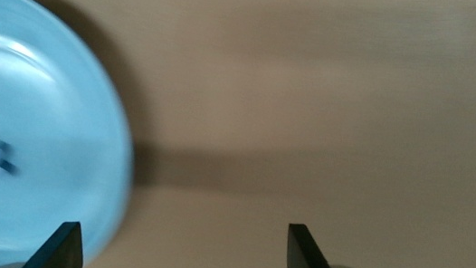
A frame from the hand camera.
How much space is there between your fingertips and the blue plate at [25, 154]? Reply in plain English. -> approx 0.133m
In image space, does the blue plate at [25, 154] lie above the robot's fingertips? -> yes
